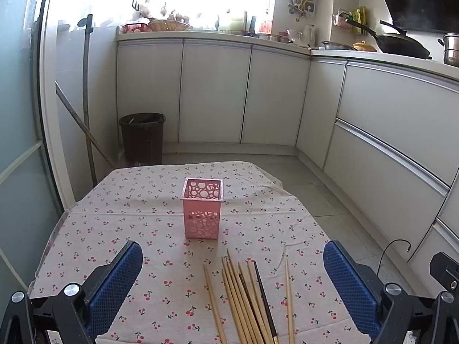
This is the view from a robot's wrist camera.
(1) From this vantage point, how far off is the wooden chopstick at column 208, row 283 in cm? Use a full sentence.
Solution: The camera depth at the wooden chopstick at column 208, row 283 is 34.8 centimetres.
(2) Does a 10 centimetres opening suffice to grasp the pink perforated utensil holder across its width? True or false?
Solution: true
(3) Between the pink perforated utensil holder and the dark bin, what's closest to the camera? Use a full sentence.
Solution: The nearer to the camera, of the pink perforated utensil holder and the dark bin, is the pink perforated utensil holder.
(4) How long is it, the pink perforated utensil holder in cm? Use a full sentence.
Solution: The physical length of the pink perforated utensil holder comes to roughly 12.1 centimetres.
